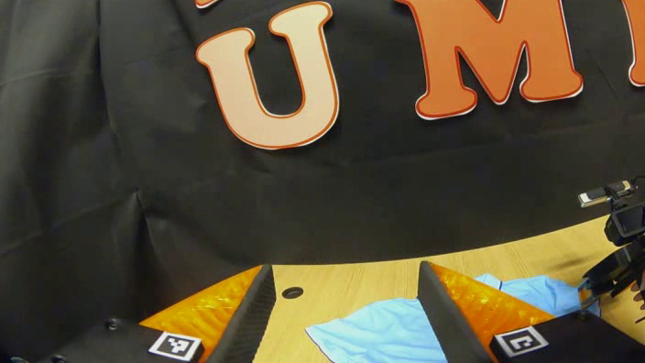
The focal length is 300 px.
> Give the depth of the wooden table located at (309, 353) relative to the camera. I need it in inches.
18.7 inches.
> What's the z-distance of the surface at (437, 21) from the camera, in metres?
0.432 metres.
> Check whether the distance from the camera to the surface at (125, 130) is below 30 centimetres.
No.
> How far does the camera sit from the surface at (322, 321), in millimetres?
571 millimetres.
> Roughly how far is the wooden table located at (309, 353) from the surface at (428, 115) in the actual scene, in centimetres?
56.9 centimetres.
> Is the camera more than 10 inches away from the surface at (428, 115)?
Yes.
